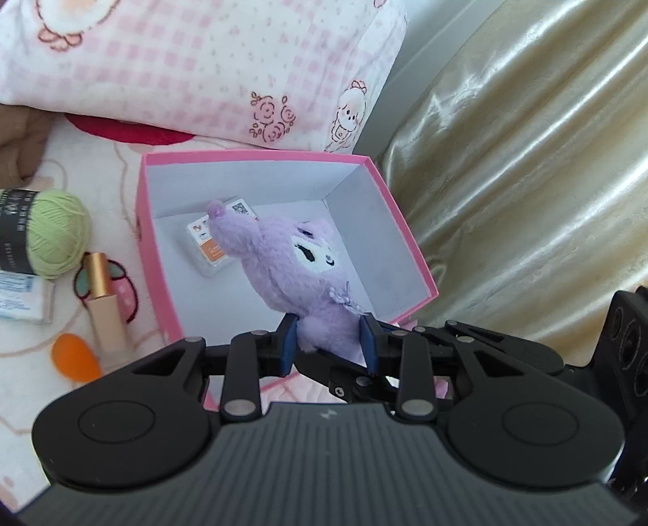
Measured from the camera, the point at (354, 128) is 526 millimeters away.
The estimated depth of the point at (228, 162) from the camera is 272 millimeters.
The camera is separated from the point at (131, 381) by 61 millimeters.
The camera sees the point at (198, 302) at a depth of 288 millimeters.
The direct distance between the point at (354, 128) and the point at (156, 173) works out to 392 millimeters.
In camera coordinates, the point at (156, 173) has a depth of 228 millimeters.
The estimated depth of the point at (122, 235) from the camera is 265 millimeters.
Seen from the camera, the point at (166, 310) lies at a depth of 192 millimeters.
